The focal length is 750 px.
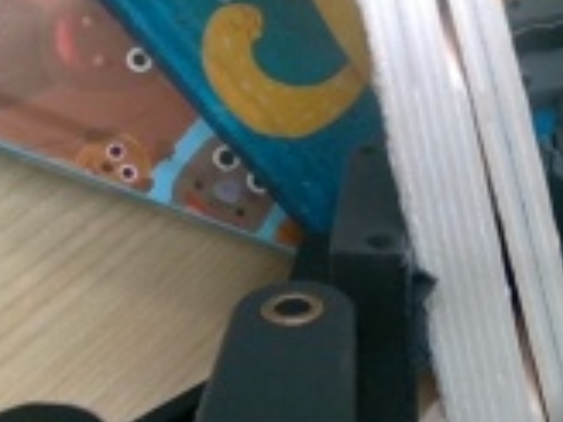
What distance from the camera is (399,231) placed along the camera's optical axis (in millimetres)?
84

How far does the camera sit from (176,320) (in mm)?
196

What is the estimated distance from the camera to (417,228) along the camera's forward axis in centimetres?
8.2

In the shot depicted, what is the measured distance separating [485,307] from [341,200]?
0.87 inches

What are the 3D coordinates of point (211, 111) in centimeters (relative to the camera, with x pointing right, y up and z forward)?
(-1.5, 2.2, 17.2)

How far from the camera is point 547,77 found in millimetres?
173

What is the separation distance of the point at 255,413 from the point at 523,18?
143 millimetres

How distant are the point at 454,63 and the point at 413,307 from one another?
0.092ft

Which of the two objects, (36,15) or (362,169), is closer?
(362,169)

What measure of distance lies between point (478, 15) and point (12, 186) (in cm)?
13.3

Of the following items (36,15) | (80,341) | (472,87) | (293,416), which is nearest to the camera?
(293,416)

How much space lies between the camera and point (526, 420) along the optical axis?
8.0cm

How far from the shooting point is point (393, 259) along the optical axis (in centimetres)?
7.9

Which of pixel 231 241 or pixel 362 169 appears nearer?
pixel 362 169

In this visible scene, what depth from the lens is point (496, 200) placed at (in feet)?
0.27

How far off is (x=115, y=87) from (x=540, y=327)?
119mm

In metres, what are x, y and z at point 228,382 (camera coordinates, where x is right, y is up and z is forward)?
(-0.004, -0.015, 0.067)

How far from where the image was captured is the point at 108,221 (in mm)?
192

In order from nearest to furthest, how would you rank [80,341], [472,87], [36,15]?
[472,87]
[36,15]
[80,341]

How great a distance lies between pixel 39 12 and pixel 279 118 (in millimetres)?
55

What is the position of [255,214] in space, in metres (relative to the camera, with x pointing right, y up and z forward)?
(-0.005, -0.001, 0.183)

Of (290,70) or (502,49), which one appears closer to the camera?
(502,49)

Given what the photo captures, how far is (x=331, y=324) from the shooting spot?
0.07 m
